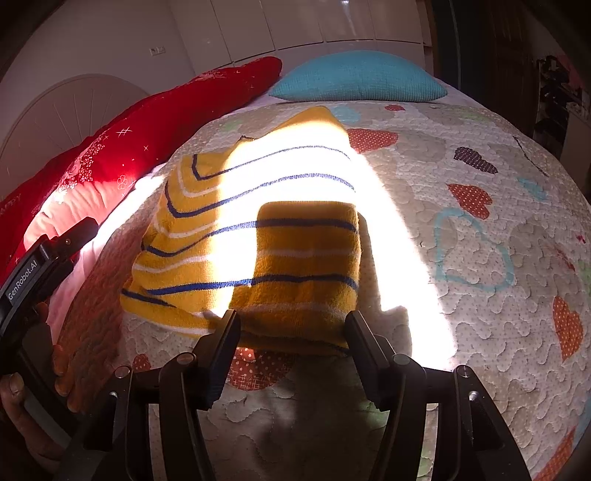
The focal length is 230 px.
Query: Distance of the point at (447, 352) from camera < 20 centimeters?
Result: Yes.
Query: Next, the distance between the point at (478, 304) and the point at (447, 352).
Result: The actual distance between the point at (478, 304) and the point at (447, 352) is close to 4.8 centimeters.
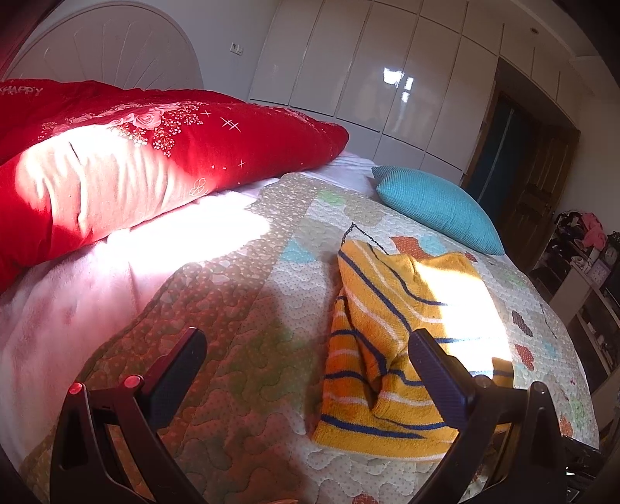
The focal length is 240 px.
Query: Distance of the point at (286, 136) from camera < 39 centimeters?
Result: No.
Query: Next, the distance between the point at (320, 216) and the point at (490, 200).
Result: The actual distance between the point at (320, 216) and the point at (490, 200) is close to 329.4 centimeters.
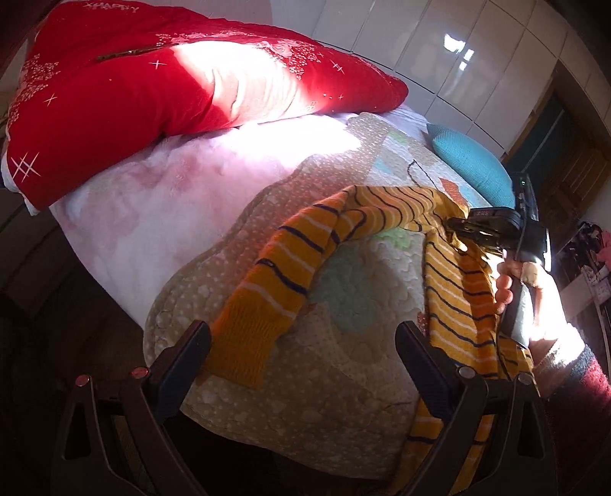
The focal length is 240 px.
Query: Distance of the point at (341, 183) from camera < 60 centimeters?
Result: Yes.
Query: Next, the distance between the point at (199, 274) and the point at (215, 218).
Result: The actual distance between the point at (199, 274) and the point at (215, 218) is close to 6.3 centimeters.
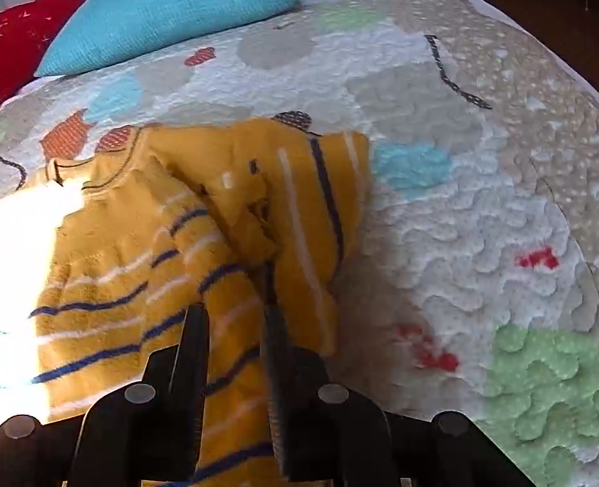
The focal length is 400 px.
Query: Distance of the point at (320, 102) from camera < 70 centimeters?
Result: Yes.
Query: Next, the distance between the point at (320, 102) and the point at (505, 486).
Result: The actual distance between the point at (320, 102) and the point at (505, 486) is close to 32.6 centimeters.
